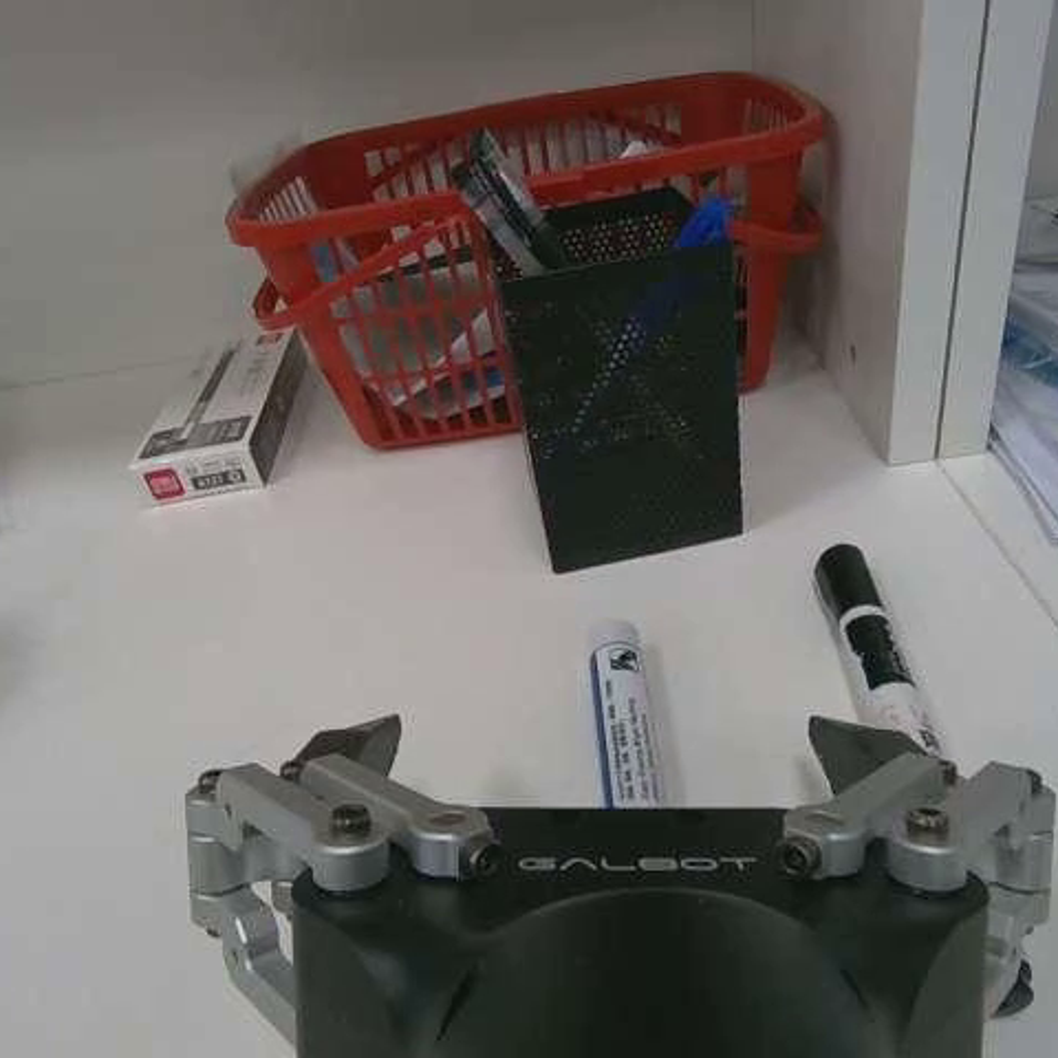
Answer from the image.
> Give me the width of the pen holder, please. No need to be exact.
Roughly 7 cm.
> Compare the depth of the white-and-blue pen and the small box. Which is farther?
That would be the small box.
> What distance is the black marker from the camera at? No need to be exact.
Depth: 25 cm.
